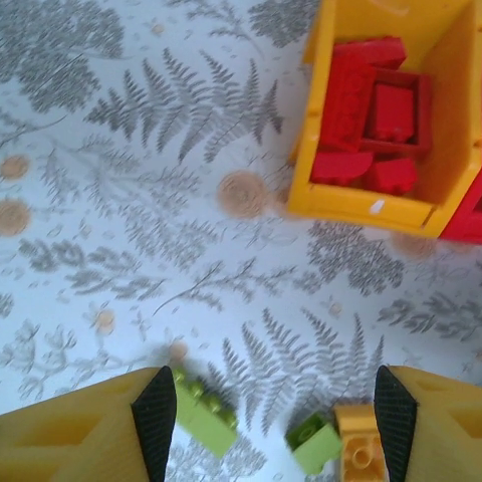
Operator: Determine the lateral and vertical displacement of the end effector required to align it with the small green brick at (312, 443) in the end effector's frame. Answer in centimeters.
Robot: right 2.8cm, down 16.3cm
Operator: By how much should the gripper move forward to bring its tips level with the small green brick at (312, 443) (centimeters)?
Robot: 10.6cm
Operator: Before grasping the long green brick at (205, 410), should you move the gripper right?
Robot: no
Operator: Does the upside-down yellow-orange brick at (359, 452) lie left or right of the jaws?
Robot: right
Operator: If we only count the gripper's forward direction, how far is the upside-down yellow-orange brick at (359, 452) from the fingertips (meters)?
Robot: 0.113m
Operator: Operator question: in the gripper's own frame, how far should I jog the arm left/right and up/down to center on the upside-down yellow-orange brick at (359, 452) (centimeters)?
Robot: right 6.3cm, down 18.2cm
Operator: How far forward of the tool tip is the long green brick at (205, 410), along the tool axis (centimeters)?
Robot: 11.2cm
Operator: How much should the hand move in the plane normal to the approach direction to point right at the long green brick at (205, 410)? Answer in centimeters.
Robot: left 4.3cm, down 13.9cm
